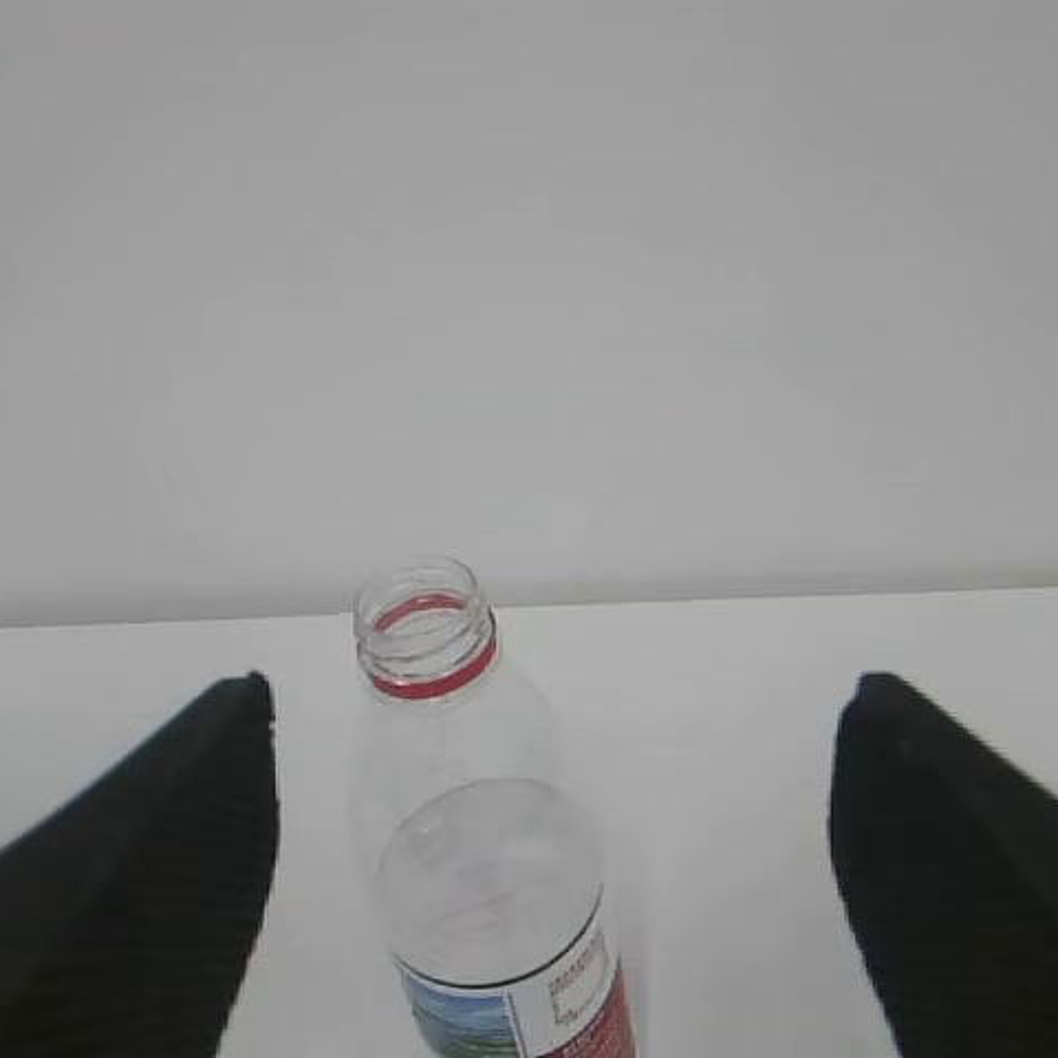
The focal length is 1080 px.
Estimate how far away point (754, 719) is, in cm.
47.5
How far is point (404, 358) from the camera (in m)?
0.491
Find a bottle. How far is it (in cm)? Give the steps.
Position in the image: (483, 880)
Opposite edges: (365, 856), (567, 801)
Size in pixels = √((567 − 365)² + (856 − 801)²) = 209 px
True size ≈ 5.3 cm
Depth = focal length × true size / size in pixels = 1080 × 5.3 / 209 = 27.4 cm
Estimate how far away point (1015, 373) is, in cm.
47.7
